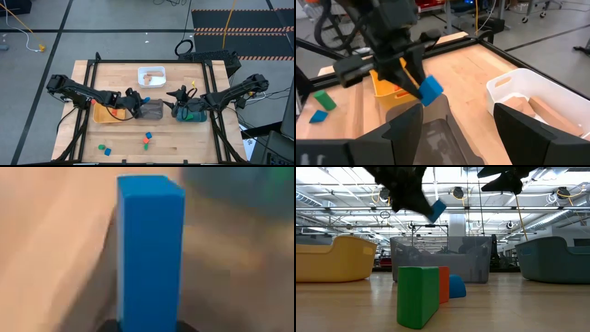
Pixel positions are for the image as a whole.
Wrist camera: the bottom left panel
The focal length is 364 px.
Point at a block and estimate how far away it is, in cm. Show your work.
Position in the image: (150, 263)
Edges: (119, 291), (179, 291)
Span in the image = 179 − 119 = 60 px
Physical span ≈ 1.4 cm
Depth = focal length × physical span / span in the image = 364 × 1.4 / 60 = 8.5 cm
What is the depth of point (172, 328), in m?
0.089
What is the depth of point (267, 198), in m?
0.296
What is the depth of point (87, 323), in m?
0.273
